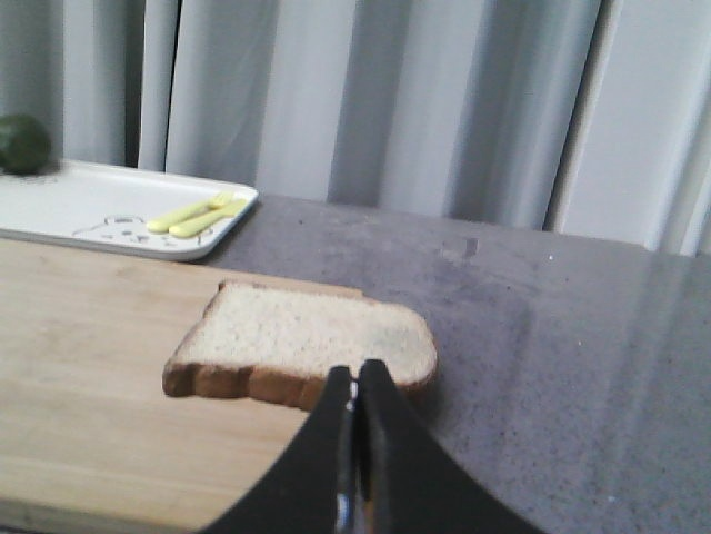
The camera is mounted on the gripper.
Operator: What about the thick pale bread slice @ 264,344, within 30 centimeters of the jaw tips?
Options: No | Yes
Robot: Yes
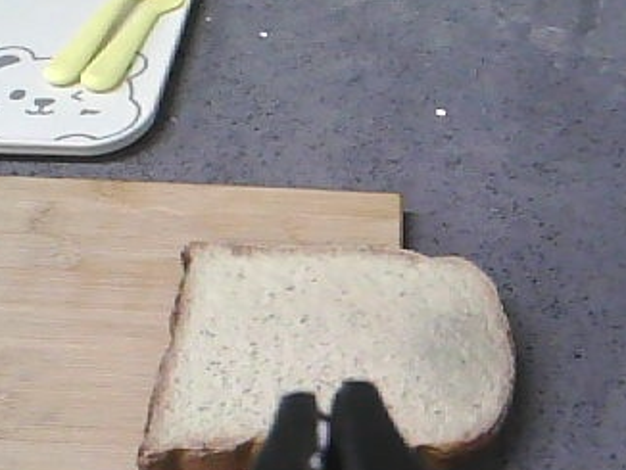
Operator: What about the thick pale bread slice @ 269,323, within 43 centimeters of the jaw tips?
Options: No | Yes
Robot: Yes
